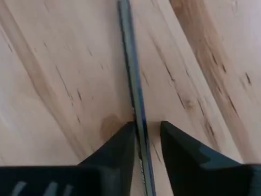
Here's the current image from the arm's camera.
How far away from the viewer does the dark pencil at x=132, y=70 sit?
~10.1 centimetres
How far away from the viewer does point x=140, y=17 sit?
~10.0 centimetres
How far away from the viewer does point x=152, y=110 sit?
~10.5 centimetres
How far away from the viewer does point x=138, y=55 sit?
~10.1 centimetres
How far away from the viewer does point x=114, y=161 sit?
~6.0 centimetres
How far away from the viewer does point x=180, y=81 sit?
~10.3 centimetres
